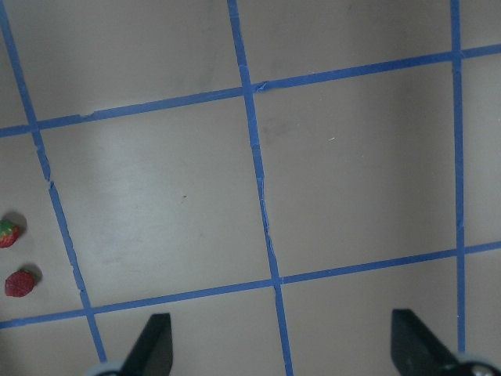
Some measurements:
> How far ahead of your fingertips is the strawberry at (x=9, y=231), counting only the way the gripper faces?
0.256 m from the fingertips.
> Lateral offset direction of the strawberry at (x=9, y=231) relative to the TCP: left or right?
Left.
